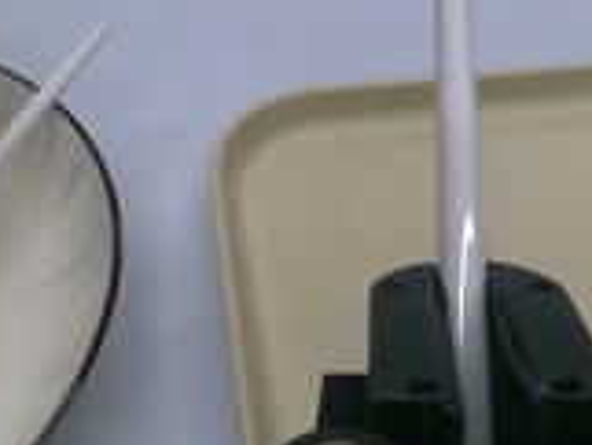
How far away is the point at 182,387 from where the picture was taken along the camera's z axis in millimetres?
194

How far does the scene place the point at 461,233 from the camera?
0.10 m

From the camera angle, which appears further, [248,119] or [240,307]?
[248,119]

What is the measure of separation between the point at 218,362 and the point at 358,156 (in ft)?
0.27

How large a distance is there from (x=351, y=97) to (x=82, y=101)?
8.7cm

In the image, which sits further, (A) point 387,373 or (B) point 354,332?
(B) point 354,332

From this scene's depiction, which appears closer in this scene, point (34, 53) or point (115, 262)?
point (115, 262)

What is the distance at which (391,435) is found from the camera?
0.07 metres

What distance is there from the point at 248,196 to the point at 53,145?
0.176ft

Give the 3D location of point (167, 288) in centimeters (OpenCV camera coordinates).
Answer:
(-3.3, 1.8, 21.5)

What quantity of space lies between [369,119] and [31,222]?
0.10 meters

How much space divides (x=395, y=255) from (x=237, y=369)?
6.0cm

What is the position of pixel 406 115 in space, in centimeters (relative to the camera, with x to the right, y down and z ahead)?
(3.6, -3.4, 25.6)

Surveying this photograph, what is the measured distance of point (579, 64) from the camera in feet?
0.86

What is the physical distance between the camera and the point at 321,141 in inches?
9.87

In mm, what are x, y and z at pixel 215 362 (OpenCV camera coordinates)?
(-20, 35, 199)

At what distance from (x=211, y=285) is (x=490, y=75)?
0.377 ft

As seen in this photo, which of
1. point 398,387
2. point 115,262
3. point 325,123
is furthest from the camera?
point 325,123

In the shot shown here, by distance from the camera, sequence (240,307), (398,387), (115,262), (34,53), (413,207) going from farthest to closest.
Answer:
(34,53) > (413,207) > (240,307) > (115,262) > (398,387)

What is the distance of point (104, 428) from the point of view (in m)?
0.19

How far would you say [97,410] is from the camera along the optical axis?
0.626ft

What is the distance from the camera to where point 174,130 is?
0.26m

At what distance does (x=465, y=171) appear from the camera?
11.3 centimetres
